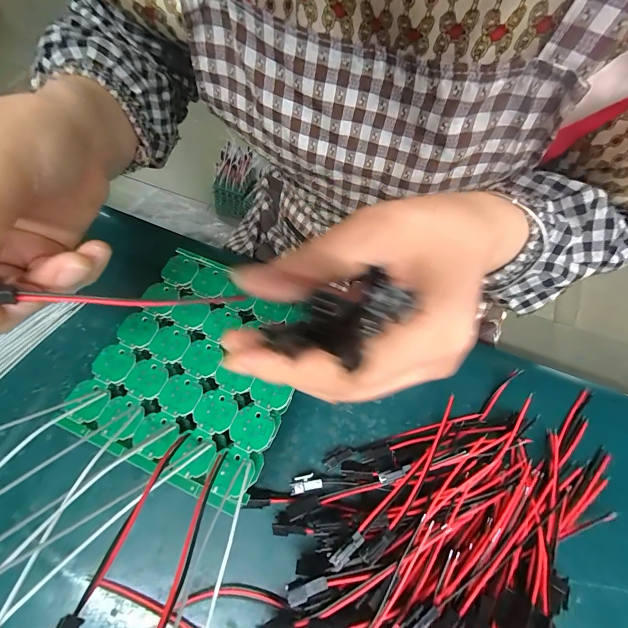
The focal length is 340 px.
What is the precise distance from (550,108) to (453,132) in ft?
0.159

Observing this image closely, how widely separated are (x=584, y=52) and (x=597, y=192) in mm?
86

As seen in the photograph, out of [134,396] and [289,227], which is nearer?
[134,396]

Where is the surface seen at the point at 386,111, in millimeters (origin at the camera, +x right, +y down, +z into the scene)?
(45, -124, 209)

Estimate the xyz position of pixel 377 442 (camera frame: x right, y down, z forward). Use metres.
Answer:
(0.039, 0.079, 0.209)

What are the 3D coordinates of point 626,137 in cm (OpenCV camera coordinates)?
(17.0, -9.6, 18.5)

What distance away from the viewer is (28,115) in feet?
0.477

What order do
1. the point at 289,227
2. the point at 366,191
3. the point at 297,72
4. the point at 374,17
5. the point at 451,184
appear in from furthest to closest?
the point at 289,227, the point at 366,191, the point at 451,184, the point at 297,72, the point at 374,17

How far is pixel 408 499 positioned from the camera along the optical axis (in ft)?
0.586

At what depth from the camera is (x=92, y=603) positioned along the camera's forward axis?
0.174 m

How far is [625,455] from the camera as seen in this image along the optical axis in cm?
20.5

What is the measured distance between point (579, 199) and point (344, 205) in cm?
15.3

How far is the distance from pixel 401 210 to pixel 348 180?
12.0 centimetres

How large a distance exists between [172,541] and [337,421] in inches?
4.50

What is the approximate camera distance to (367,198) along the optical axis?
0.846 ft

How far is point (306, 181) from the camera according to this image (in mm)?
273

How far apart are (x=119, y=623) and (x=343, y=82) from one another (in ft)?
1.053

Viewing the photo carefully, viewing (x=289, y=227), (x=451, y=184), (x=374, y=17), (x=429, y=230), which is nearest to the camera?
(x=429, y=230)

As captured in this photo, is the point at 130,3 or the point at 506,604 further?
the point at 130,3

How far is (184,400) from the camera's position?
0.183m

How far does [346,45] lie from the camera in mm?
191

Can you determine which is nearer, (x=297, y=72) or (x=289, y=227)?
(x=297, y=72)

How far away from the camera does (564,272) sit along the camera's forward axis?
221 millimetres
